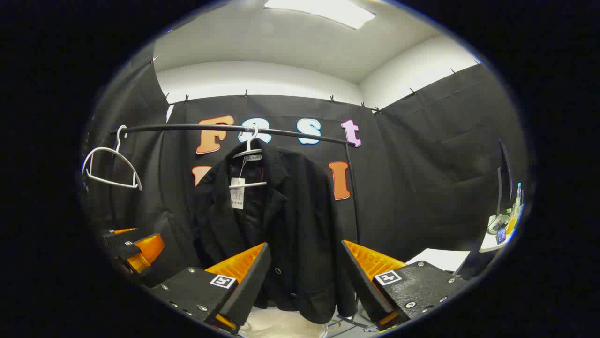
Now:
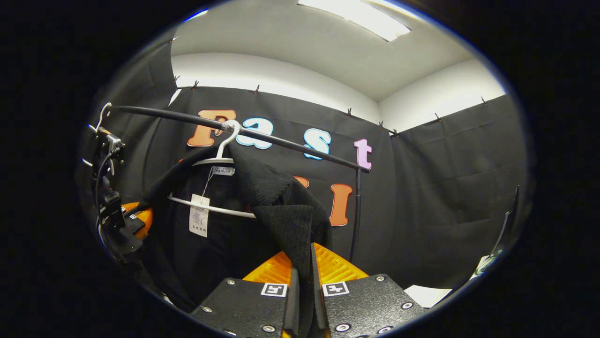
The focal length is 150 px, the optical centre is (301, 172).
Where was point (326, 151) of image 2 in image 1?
[319, 135]
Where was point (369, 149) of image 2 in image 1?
[356, 128]
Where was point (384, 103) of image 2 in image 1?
[364, 85]
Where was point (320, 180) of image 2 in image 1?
[319, 161]
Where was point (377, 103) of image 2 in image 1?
[357, 85]
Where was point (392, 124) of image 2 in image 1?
[373, 102]
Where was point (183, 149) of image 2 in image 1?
[193, 158]
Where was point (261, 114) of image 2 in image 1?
[255, 115]
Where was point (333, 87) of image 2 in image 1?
[312, 77]
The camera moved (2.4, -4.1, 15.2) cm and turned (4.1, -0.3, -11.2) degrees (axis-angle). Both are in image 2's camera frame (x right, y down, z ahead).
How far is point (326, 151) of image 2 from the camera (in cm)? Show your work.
Same point in image 1: (319, 135)
Lens distortion: too large to triangulate
Depth: about 96.3 cm
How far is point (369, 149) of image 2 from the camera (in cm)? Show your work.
Same point in image 1: (356, 128)
Lens distortion: too large to triangulate
Depth: about 109.1 cm
